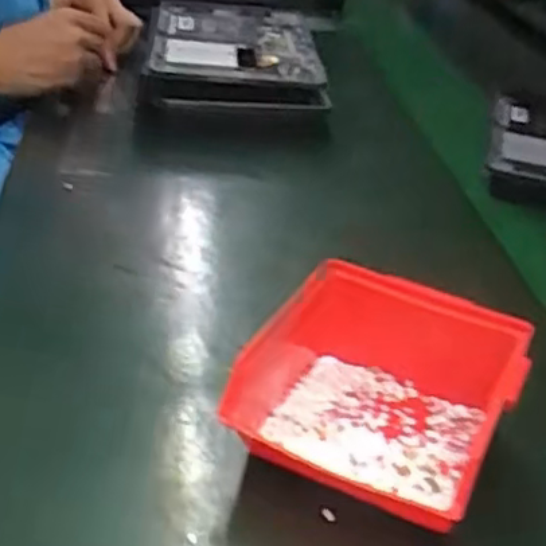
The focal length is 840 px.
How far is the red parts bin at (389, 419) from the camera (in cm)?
44.0
